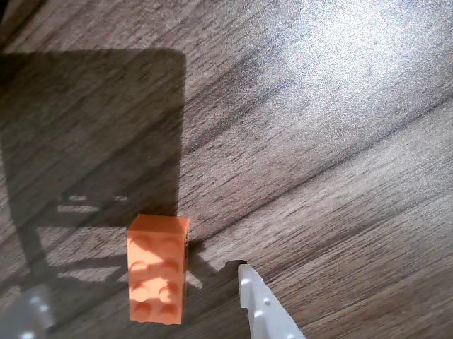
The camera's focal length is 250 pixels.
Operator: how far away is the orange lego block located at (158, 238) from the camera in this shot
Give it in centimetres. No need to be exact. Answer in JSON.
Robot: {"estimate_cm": 7}
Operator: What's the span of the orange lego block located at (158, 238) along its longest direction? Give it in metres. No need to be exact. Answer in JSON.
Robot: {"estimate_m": 0.03}
